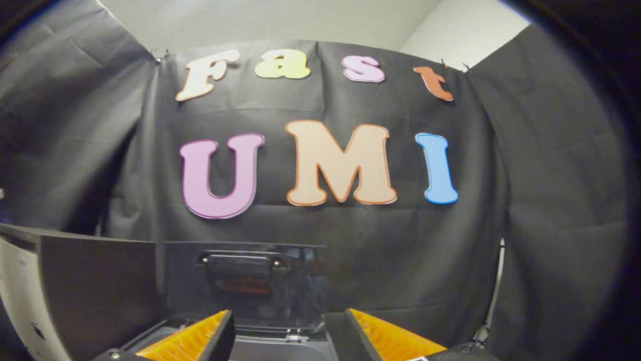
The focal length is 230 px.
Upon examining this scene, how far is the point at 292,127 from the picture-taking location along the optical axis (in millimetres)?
725

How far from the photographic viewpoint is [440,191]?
2.367 feet

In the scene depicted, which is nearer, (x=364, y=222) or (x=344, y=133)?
(x=364, y=222)

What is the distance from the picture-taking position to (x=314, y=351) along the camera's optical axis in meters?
0.307

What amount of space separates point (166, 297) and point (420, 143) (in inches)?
35.64

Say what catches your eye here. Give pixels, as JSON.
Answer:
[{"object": "dark board", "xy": [81, 288]}]

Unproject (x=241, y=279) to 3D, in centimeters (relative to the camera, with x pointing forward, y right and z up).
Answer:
(37.8, -14.5, -20.8)

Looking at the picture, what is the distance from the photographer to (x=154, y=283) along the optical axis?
1.104ft

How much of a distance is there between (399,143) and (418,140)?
0.085m

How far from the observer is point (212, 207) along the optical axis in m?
0.624

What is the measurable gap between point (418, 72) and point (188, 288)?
1.232 m

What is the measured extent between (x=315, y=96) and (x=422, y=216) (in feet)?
1.886

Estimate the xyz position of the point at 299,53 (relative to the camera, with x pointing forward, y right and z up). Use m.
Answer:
(0.848, -0.064, 0.623)

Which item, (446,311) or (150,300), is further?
(446,311)

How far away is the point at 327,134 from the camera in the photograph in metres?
0.729

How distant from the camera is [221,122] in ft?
2.322

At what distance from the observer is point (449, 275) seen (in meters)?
0.637

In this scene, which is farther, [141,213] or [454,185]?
[454,185]
